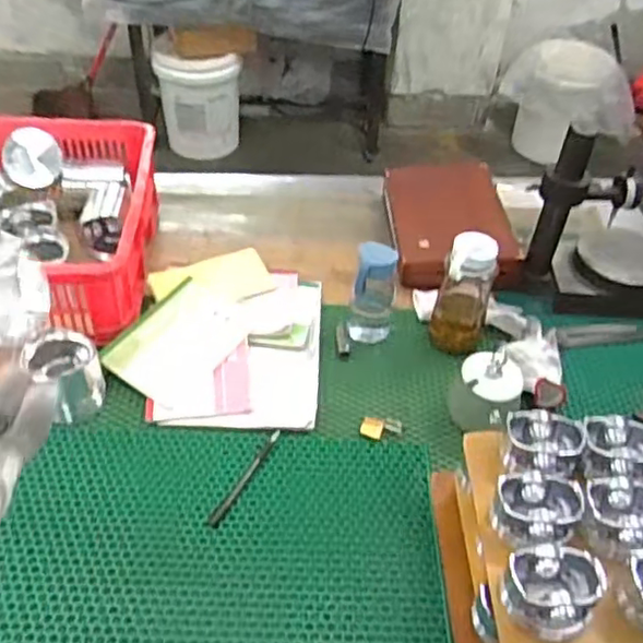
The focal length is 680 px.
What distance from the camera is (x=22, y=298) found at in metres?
0.519

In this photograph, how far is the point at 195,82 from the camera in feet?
7.362

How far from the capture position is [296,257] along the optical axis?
1165 mm

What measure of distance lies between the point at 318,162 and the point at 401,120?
382mm

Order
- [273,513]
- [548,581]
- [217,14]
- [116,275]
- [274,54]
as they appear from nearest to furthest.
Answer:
[548,581]
[273,513]
[116,275]
[217,14]
[274,54]

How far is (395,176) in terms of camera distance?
4.235 ft

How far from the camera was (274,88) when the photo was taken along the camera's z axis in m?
2.513

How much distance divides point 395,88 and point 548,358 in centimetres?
174.2

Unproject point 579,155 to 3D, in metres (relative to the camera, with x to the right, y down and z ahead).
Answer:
(0.357, -0.230, 0.945)

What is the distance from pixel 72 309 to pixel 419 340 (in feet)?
1.640

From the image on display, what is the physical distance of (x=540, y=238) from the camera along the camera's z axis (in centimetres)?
105.9

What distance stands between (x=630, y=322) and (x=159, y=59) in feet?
5.748

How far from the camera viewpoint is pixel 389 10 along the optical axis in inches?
82.55

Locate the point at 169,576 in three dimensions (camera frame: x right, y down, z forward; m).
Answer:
(-0.167, 0.282, 0.752)

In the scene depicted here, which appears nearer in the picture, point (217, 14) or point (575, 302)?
point (575, 302)

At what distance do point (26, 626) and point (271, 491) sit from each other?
0.294 meters

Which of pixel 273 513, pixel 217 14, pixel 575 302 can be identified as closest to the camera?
pixel 273 513

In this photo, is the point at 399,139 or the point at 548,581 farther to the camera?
the point at 399,139

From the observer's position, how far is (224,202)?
129.7cm

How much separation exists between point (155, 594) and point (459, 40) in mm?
2173

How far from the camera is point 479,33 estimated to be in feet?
7.680

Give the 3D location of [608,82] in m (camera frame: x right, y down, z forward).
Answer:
(0.905, -0.753, 2.150)

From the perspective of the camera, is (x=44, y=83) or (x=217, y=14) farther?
(x=44, y=83)
